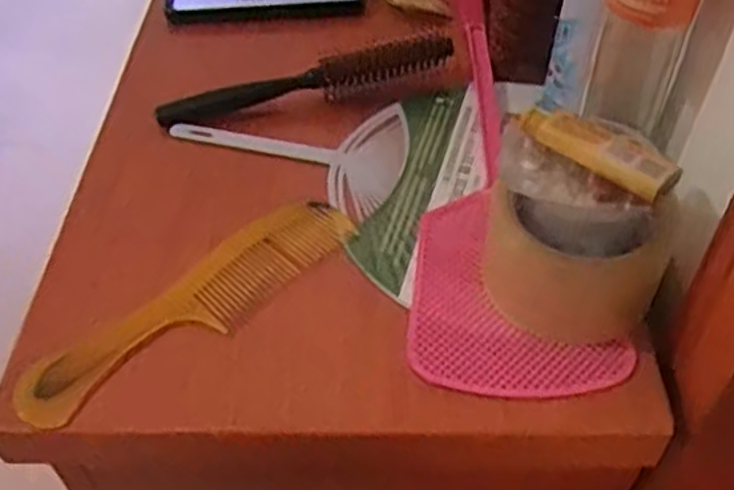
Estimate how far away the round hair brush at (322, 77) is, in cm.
55.4
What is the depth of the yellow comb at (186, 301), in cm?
43.2
